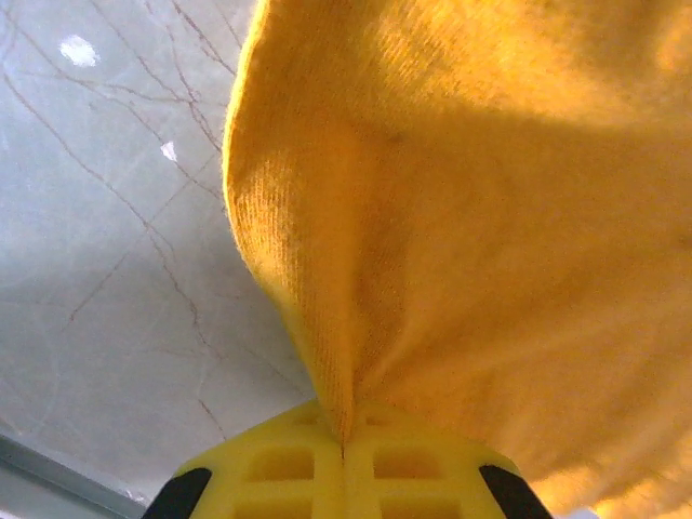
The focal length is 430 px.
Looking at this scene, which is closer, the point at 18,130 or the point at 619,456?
the point at 18,130

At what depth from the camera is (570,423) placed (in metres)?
0.100

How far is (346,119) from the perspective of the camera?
63 mm

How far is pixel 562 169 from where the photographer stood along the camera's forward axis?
0.238ft

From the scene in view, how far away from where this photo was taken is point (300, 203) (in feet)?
0.212

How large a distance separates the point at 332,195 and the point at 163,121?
2.8 centimetres

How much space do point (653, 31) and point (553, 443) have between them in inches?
3.49

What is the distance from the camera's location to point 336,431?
0.073m

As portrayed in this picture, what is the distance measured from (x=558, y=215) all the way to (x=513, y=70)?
28 millimetres

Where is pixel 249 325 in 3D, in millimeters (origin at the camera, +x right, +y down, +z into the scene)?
(-19, 13, 87)

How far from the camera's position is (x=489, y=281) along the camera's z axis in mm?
81

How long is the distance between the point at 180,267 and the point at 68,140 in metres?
0.027

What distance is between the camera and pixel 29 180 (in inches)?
2.69

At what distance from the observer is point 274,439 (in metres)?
0.072

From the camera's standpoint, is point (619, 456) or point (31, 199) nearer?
point (31, 199)

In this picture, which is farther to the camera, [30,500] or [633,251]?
[30,500]

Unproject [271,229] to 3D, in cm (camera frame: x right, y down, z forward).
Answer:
(-1.0, -0.5, 6.6)

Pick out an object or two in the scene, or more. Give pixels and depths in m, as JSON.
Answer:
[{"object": "cloth", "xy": [465, 215], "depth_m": 0.074}]
